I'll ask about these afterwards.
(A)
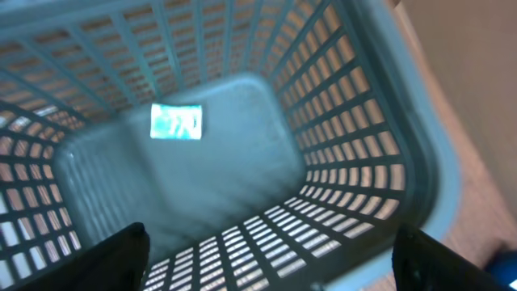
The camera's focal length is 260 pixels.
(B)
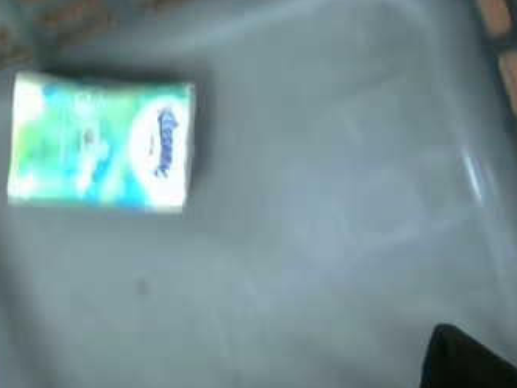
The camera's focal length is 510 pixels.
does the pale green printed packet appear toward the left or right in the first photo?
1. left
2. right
1
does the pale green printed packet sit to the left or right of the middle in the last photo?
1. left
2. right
1
